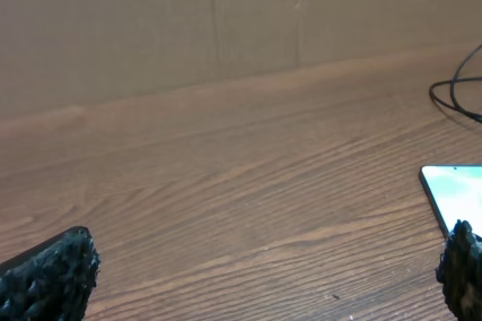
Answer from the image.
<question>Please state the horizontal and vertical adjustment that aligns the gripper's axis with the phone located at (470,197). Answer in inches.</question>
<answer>Right 7 inches; down 6 inches.</answer>
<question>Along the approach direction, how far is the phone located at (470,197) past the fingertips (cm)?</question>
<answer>21 centimeters.</answer>
